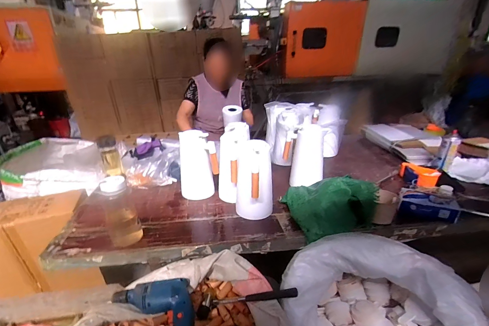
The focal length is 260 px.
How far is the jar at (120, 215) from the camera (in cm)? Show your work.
Edges: (108, 176), (130, 245)
True size across the view ≈ 21.0 cm
Size in pixels = sqrt((130 - 108)^2 + (245 - 176)^2) = 72 px
Depth = focal length * true size / size in pixels = 260 * 21.0 / 72 = 75.8 cm
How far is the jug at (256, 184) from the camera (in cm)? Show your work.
Edges: (254, 139), (254, 220)
True size across the view ≈ 27.2 cm
Size in pixels = 220 - 139 = 81 px
Depth = focal length * true size / size in pixels = 260 * 27.2 / 81 = 87.3 cm
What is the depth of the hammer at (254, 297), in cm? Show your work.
Edges: (195, 313), (296, 288)
True size across the view ≈ 27.0 cm
Size in pixels = sqrt((296 - 195)^2 + (313 - 288)^2) = 104 px
Depth = focal length * true size / size in pixels = 260 * 27.0 / 104 = 67.5 cm
